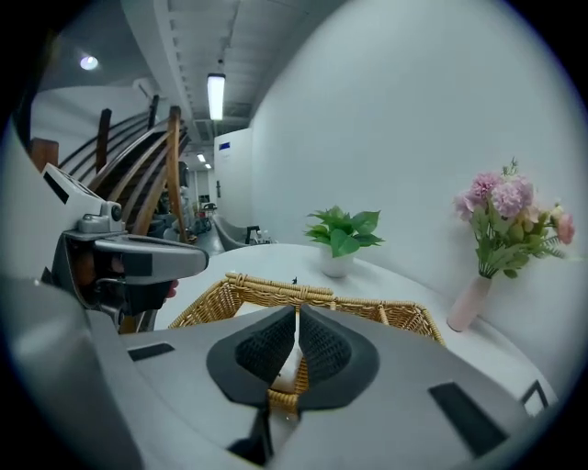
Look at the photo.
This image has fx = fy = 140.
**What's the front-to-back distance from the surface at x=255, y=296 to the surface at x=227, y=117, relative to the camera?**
Approx. 193.9cm.

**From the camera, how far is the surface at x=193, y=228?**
Approx. 265.3cm.

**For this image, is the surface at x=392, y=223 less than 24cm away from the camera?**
No.

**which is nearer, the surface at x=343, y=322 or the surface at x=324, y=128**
The surface at x=343, y=322.

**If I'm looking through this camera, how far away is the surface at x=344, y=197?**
Approx. 56.1cm.

